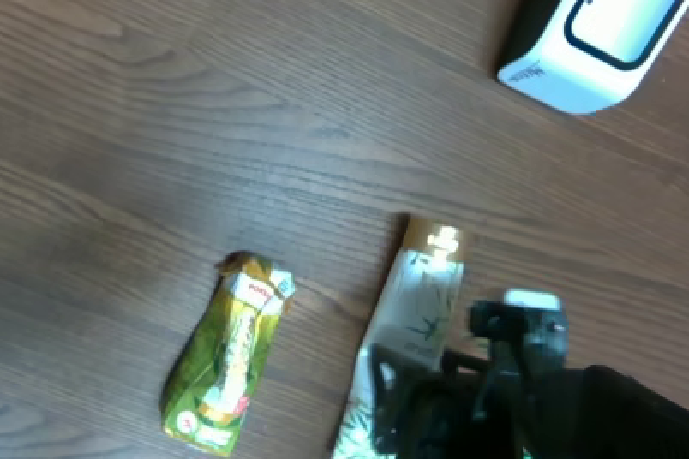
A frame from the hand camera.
How far sideways must you move the gripper to be aligned with the yellow-green packet?
a: left: 0.03 metres
b: right: 0.03 metres
a: left: 0.03 metres
How far in the gripper's pointing direction does the yellow-green packet lie beyond the fingertips?
a: 0.50 metres
b: 0.22 metres
c: 0.76 metres
d: 0.33 metres
b: 0.22 metres
